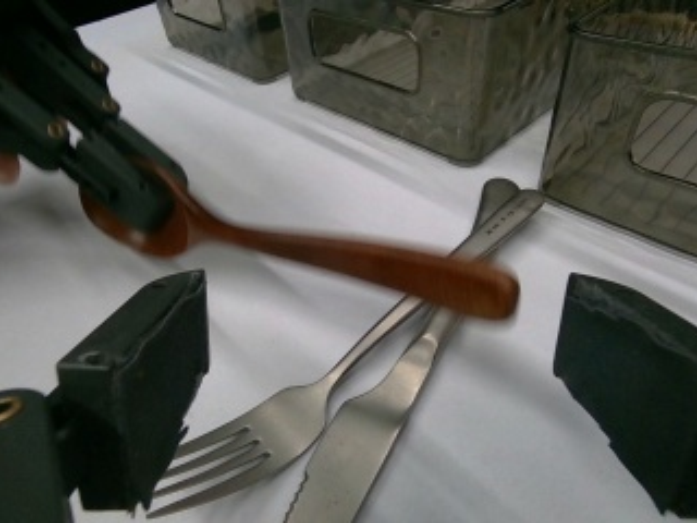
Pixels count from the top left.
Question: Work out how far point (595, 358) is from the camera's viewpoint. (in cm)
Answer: 8.2 cm

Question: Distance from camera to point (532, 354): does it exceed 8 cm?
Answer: yes

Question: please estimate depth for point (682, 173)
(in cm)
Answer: 22.3 cm

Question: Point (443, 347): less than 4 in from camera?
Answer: no

